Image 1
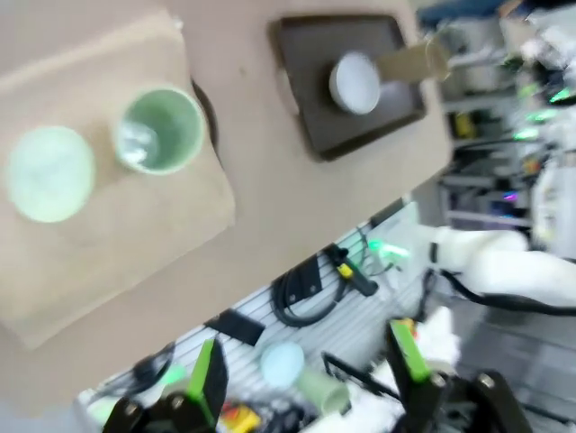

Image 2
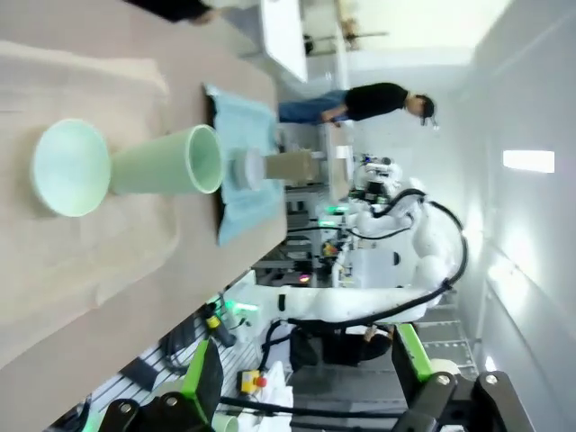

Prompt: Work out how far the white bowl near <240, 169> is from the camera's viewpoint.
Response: 86.8 cm

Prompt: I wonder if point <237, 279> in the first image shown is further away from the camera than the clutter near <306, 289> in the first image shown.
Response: No

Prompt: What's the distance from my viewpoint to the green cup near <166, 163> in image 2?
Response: 39.8 cm

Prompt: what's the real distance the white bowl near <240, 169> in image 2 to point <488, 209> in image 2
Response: 497.0 cm

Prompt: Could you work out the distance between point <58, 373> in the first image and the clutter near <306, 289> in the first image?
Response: 61.5 cm

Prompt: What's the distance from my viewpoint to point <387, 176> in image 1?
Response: 85.0 cm

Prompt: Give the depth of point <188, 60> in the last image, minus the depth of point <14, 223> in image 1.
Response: 40.9 cm

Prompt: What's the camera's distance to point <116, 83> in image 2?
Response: 46.9 cm

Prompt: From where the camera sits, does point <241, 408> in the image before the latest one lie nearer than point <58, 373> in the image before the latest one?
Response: No

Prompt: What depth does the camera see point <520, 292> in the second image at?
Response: 351.6 cm

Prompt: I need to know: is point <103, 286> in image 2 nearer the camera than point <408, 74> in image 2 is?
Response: Yes

